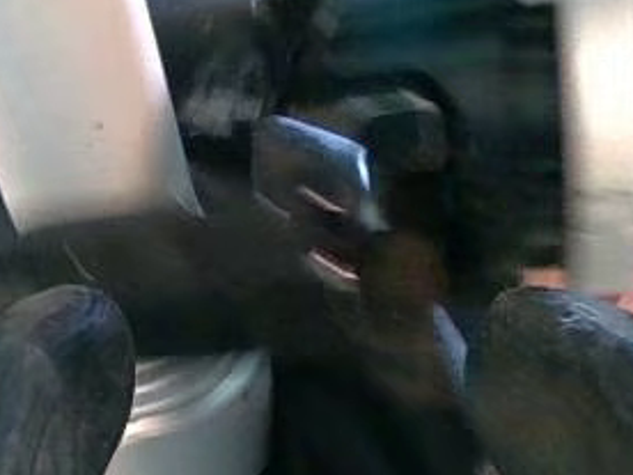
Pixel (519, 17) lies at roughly fourteen centimetres from the camera.
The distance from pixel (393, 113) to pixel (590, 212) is three centimetres.
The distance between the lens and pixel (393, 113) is fourteen centimetres.
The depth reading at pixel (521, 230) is fourteen centimetres.
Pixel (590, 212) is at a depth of fourteen centimetres.
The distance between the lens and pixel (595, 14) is thirteen centimetres.
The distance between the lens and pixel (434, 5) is fifteen centimetres.
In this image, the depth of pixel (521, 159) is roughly fourteen centimetres.
